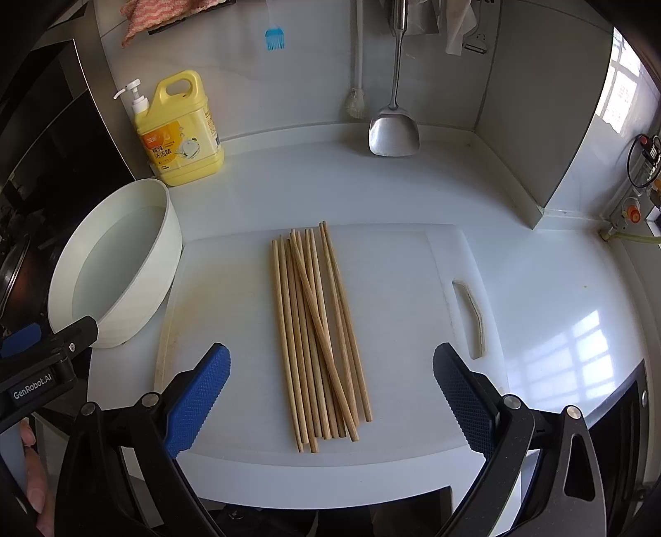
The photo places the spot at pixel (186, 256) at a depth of 0.311 meters.
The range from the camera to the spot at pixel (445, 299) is 0.266 meters.
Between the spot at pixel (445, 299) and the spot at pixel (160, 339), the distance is 0.339 meters.
